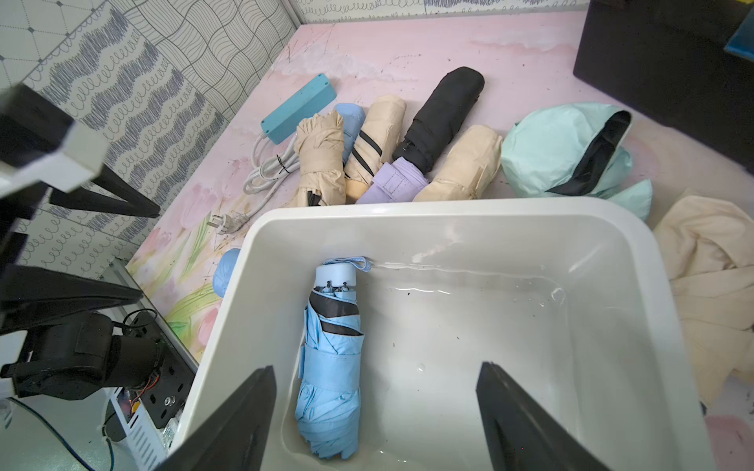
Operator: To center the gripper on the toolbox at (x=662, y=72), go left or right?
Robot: right
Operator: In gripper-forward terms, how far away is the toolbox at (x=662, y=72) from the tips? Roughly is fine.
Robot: 24 cm
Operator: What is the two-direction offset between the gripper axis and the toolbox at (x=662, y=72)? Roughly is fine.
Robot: 28 cm right; 10 cm up
